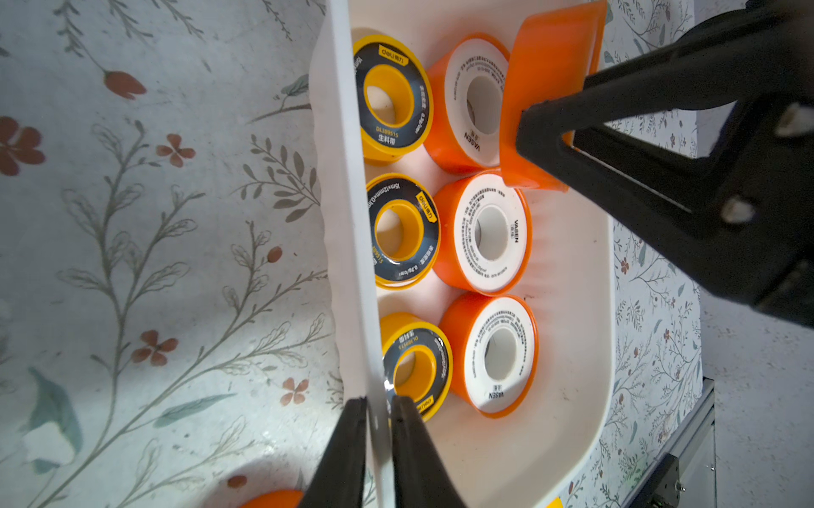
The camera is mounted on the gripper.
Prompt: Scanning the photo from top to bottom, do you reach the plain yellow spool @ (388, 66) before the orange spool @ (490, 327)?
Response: Yes

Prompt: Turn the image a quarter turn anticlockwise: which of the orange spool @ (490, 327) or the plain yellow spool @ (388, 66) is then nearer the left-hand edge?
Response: The plain yellow spool

